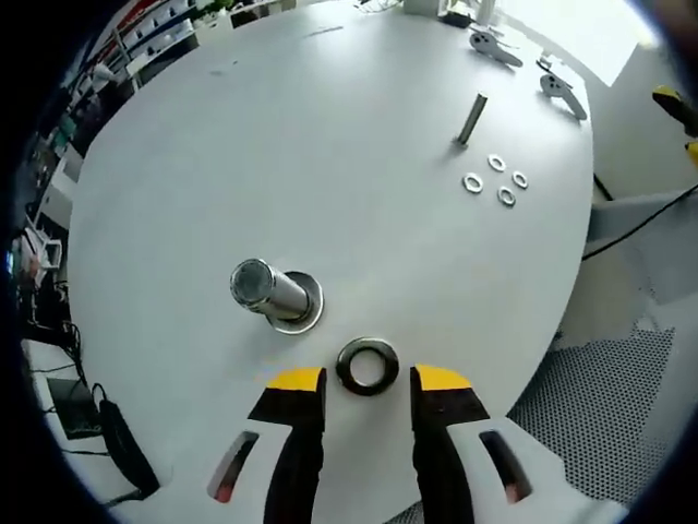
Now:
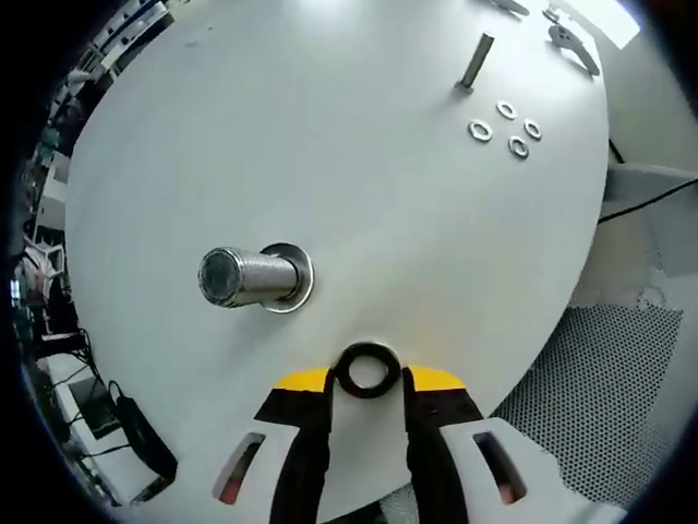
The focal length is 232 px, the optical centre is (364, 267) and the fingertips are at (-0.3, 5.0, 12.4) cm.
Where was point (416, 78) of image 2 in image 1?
[419, 133]
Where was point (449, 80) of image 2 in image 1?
[448, 135]
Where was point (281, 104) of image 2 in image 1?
[301, 146]
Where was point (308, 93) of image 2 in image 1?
[325, 139]
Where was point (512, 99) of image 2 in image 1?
[502, 153]
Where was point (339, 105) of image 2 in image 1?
[352, 153]
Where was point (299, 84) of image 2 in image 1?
[317, 130]
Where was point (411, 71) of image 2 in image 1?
[415, 127]
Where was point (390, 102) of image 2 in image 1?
[396, 155]
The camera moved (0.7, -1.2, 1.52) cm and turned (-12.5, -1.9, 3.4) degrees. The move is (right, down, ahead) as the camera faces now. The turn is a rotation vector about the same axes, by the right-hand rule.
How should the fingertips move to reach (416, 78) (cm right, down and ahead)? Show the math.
In image 1: (419, 133)
Lens distortion: too large to triangulate
Estimated depth ~ 13.1 cm
Right of the camera ~ 4.0 cm
Down from the camera ~ -14.6 cm
From the fingertips = (right, down, depth) - fingertips = (4.0, -14.6, 13.1) - (-0.3, 5.0, 12.4) = (4.3, -19.6, 0.7) cm
Is that point where the fingertips would close? no
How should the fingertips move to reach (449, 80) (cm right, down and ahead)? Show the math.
In image 1: (448, 135)
Lens distortion: too large to triangulate
Estimated depth ~ 13.1 cm
Right of the camera ~ 6.9 cm
Down from the camera ~ -15.0 cm
From the fingertips = (right, down, depth) - fingertips = (6.9, -15.0, 13.1) - (-0.3, 5.0, 12.4) = (7.2, -20.0, 0.7) cm
Is that point where the fingertips would close? no
